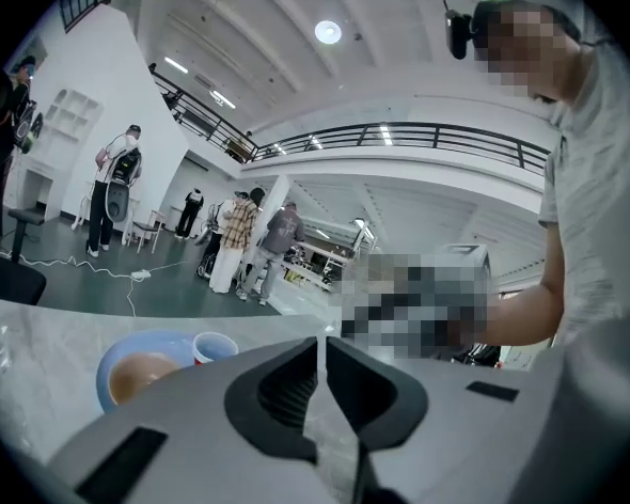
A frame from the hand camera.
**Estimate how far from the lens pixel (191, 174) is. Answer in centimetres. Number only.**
376.2

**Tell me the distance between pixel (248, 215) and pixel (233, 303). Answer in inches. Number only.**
51.8

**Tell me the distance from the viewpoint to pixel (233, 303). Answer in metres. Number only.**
2.109

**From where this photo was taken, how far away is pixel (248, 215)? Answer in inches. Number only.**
91.5

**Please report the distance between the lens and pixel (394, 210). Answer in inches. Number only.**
123.5

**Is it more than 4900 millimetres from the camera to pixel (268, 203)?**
no

